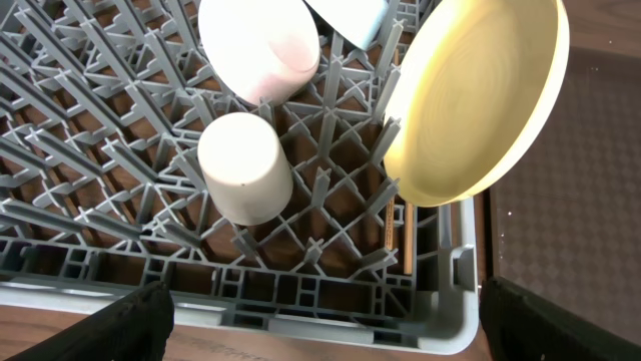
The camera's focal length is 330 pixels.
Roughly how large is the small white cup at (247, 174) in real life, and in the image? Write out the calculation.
Real size ≈ 9.1 cm
Endpoints: (226, 114), (264, 222)
Size in pixels = √((264 - 226)² + (222 - 114)²) = 114 px
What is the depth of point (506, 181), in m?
0.354
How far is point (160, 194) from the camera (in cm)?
30.3
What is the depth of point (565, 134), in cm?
38.2
